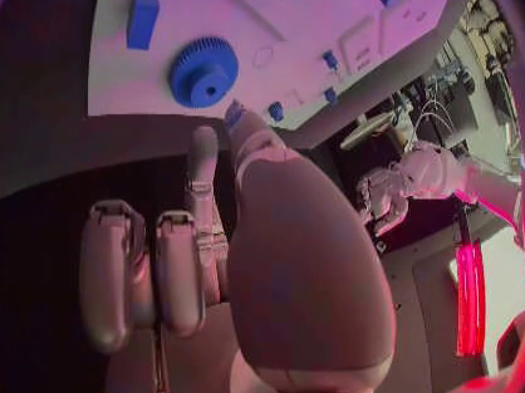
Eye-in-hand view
How wide is the blue gear near (206, 69), for grasping purposes, in millimeters? A rough figure will do. Leave out the unit.
Answer: 56
How much distance separates the camera from the blue gear near (206, 69), in millimeters? A rough figure will do. Leave out the unit.
Answer: 111
